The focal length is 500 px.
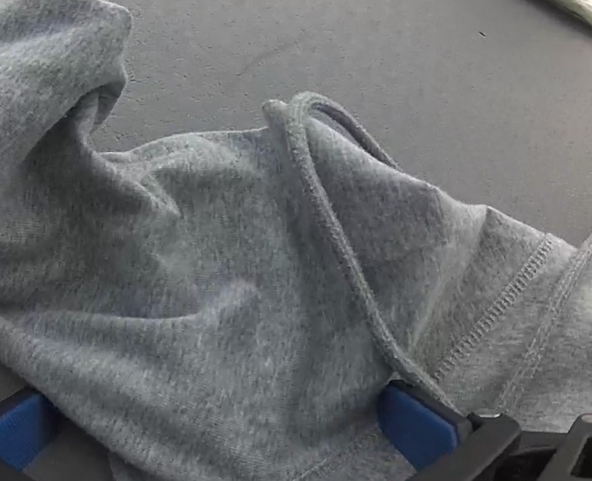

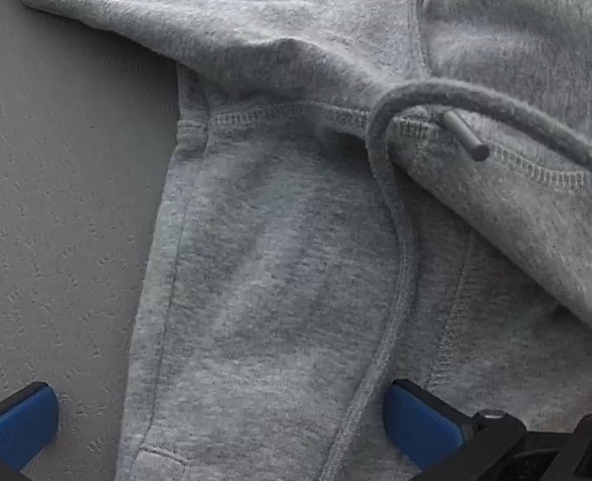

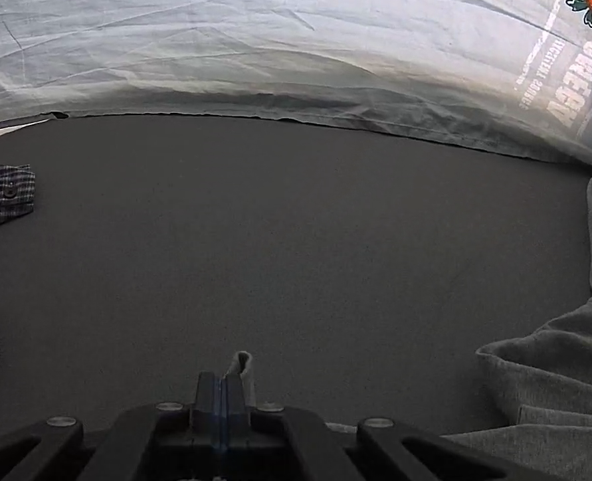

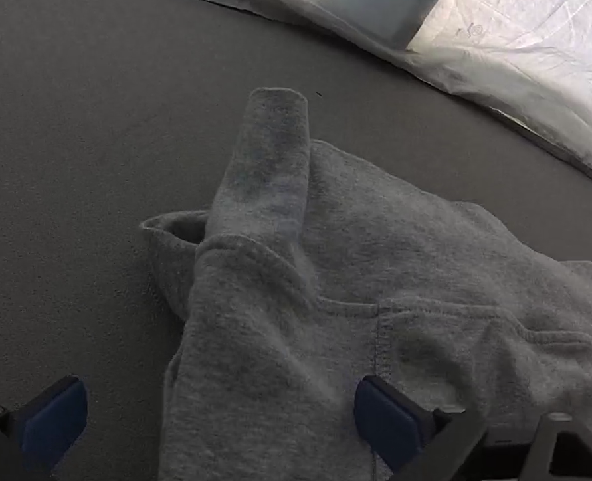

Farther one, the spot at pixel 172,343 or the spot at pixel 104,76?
The spot at pixel 104,76 sits farther back.
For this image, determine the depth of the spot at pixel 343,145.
12.3 inches.
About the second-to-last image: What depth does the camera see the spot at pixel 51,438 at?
Looks like 3.1 inches.
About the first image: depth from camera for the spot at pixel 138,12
Maybe 8.4 inches.
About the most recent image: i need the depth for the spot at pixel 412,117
14.6 inches from the camera.
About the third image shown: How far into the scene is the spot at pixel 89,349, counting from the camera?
Its depth is about 12.1 inches.
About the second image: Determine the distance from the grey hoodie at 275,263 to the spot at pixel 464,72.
approx 3.5 inches
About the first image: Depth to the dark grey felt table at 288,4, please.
Depth: 9.2 inches.
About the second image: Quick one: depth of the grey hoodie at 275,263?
Looks like 5.9 inches.
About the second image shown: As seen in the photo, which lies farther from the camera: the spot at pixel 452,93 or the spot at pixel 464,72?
The spot at pixel 464,72 is the more distant one.
